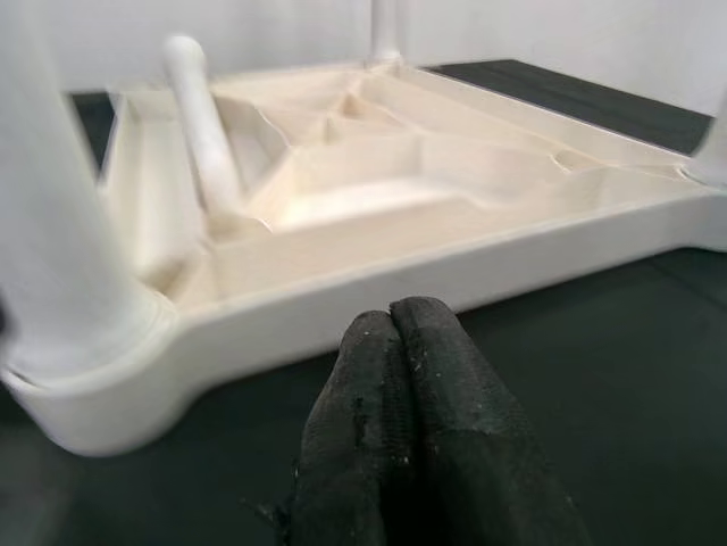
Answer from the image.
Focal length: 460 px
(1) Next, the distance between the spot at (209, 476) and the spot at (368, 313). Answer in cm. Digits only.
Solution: 8.0
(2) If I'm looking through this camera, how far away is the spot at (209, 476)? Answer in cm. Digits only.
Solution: 13.2
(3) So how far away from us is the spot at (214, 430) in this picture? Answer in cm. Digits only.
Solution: 14.3
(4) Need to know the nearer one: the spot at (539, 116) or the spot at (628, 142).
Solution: spot at (628, 142)
